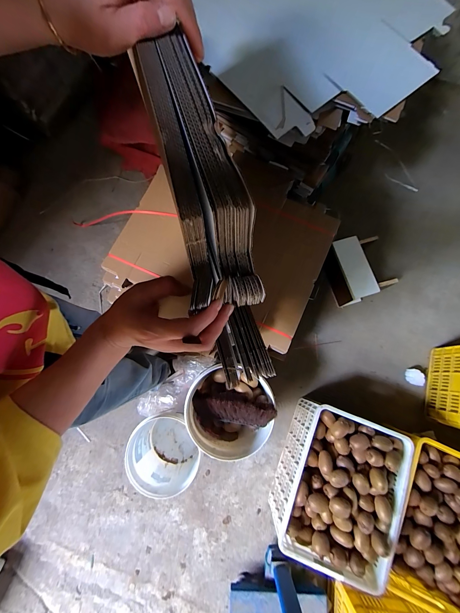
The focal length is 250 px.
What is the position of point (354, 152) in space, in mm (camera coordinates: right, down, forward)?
(657, -813, 1336)

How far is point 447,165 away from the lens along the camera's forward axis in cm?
135.7

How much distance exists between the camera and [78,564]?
1007mm

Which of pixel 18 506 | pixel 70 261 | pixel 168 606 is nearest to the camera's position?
pixel 18 506

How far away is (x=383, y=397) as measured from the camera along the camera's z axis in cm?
109.8

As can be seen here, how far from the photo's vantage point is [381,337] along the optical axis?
3.814 ft

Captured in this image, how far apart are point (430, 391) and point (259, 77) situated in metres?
1.320

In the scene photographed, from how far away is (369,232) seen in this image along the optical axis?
1.299 metres

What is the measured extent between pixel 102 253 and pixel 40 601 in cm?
146.2

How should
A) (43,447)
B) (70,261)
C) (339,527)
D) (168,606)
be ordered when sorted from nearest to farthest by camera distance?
(43,447)
(339,527)
(168,606)
(70,261)

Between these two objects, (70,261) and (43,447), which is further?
(70,261)

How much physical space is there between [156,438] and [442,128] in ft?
7.053

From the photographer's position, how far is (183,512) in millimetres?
1043

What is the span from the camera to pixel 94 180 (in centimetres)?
133.8

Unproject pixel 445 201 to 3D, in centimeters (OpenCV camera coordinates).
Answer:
(113.6, -55.3, 132.8)

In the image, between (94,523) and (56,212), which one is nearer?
(94,523)

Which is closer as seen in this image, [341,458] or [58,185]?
[341,458]

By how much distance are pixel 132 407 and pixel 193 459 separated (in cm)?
34.6

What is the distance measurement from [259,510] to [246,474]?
0.135m

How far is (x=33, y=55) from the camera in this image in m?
1.178

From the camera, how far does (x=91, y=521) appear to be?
1.045m

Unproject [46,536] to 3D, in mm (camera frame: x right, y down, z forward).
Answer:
(-747, 941, 1030)

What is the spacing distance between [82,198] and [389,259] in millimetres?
1608
